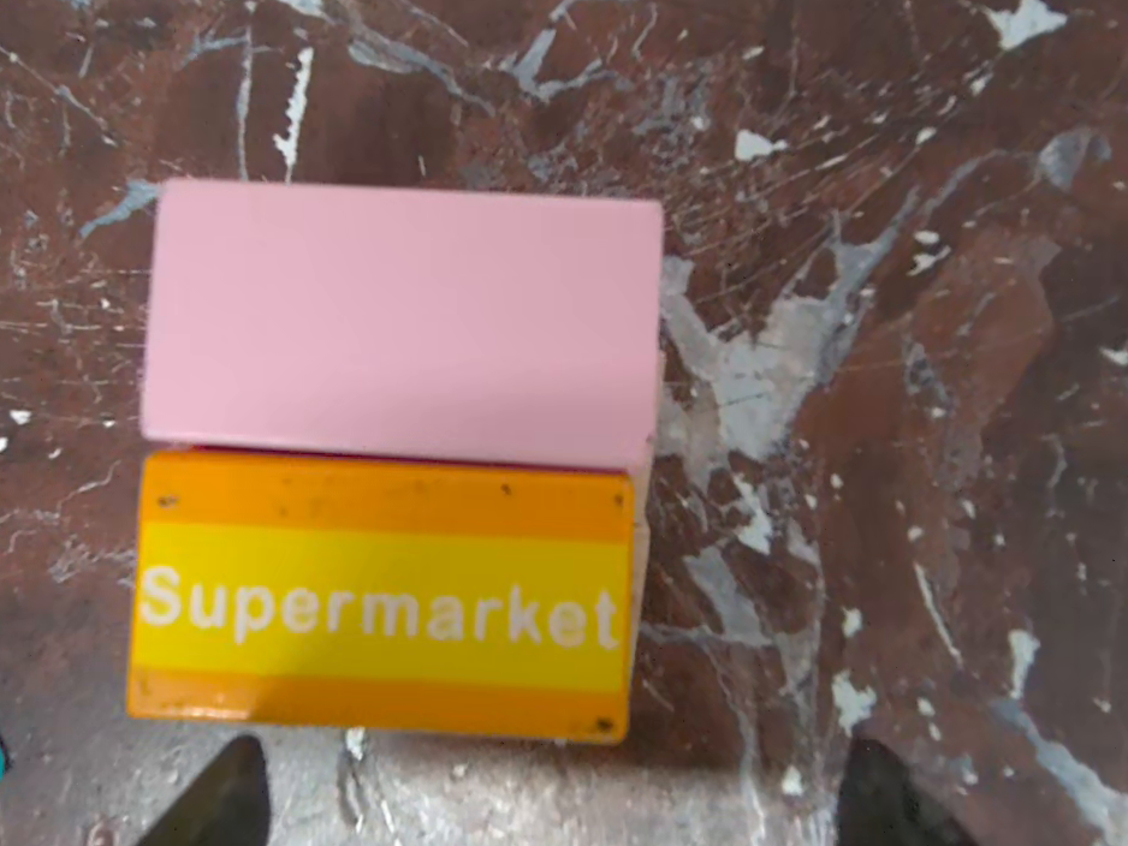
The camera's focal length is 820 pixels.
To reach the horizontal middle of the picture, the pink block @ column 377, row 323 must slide right.
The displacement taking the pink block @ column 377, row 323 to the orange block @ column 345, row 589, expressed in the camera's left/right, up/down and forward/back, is 0 centimetres to the left, 3 centimetres down and 0 centimetres back.
